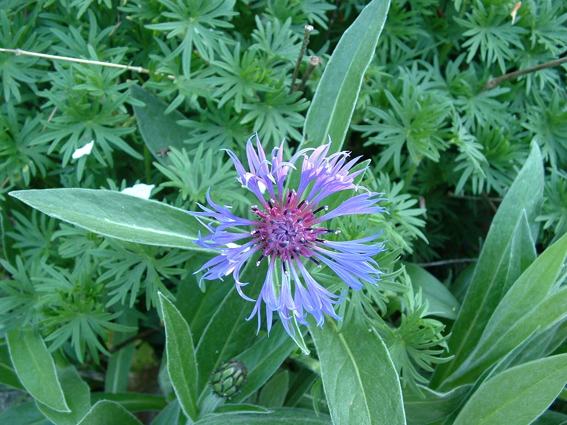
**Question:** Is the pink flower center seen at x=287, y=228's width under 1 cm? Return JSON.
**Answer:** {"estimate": false}

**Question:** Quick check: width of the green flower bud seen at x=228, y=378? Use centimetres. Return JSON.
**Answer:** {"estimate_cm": 1.4}

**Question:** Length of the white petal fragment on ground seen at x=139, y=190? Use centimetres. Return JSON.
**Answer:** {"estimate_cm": 1.3}

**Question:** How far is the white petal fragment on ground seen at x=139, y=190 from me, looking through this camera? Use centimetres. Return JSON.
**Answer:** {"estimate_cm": 28.5}

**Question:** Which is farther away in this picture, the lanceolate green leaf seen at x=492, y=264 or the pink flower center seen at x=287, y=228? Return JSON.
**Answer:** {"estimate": "lanceolate green leaf"}

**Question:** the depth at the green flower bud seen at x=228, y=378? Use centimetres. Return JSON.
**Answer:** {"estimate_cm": 26.7}

